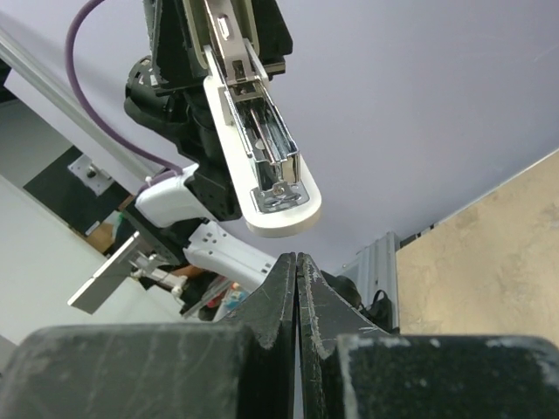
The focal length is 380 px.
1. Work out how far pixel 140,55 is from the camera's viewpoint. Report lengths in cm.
71.0 centimetres.
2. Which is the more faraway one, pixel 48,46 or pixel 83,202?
Pixel 83,202.
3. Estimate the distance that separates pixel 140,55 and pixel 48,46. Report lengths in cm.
19.6 centimetres.
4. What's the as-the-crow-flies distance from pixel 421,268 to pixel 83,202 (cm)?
103.4 centimetres.
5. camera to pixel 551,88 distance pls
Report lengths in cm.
56.9 centimetres.
